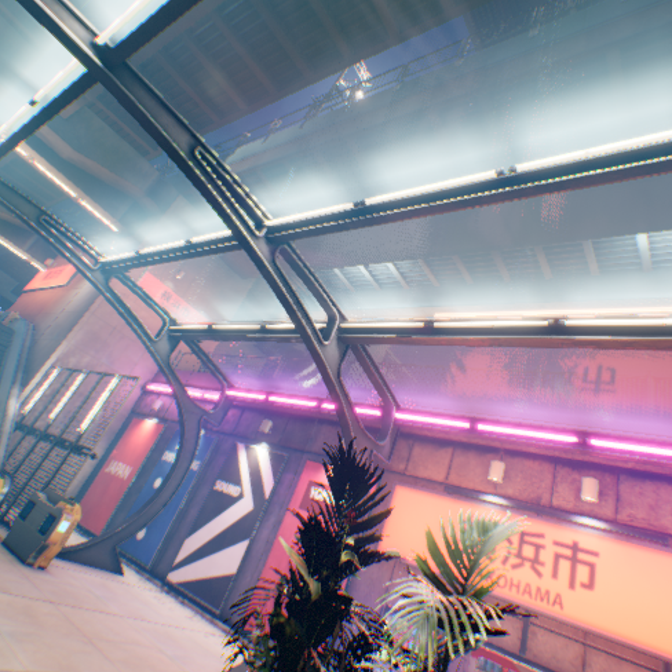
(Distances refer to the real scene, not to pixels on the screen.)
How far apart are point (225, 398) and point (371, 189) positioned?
402 inches

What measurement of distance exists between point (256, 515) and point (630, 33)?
1651 cm

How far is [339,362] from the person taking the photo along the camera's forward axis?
10.0m

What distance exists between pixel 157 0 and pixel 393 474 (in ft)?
50.1

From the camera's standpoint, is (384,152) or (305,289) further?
(305,289)

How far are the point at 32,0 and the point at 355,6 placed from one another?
985 cm

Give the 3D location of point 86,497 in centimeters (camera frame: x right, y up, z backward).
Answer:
(-1012, -646, -1916)

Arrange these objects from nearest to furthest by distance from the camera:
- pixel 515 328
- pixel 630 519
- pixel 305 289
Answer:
1. pixel 515 328
2. pixel 630 519
3. pixel 305 289

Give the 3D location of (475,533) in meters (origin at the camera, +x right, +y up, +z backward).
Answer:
(1.53, -2.12, -4.95)

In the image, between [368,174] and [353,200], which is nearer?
[368,174]

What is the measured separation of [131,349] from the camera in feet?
70.0

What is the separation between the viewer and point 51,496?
12.0 metres

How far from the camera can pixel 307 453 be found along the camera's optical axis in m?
14.1

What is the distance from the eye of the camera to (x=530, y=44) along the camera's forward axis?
12.4 metres

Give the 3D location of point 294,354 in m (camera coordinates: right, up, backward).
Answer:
(-2.92, -1.18, -31.87)

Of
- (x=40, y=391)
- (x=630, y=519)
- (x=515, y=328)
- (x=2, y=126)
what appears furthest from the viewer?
(x=2, y=126)

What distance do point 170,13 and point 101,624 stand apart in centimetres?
993

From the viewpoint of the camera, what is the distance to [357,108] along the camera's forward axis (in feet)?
55.6

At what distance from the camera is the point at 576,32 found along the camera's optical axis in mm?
11434

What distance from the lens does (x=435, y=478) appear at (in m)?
11.2

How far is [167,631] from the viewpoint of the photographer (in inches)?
393

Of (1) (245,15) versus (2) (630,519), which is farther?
(1) (245,15)

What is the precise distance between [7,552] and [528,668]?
10991 mm
